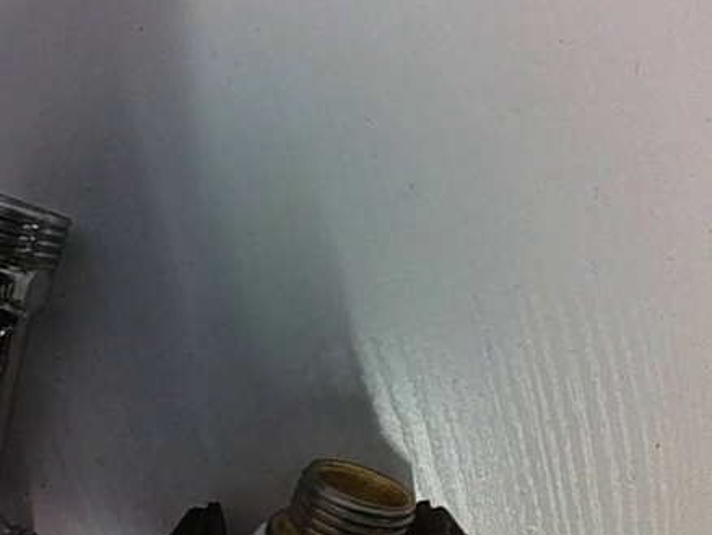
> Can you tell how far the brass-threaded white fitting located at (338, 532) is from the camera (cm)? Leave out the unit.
8.0
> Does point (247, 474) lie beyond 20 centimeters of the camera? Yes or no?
No
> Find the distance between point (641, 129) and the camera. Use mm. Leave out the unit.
112
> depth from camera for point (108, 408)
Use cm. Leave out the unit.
9.2
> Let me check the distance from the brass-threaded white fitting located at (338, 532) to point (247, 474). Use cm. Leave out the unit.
2.5
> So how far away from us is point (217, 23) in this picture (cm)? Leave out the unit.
9.4
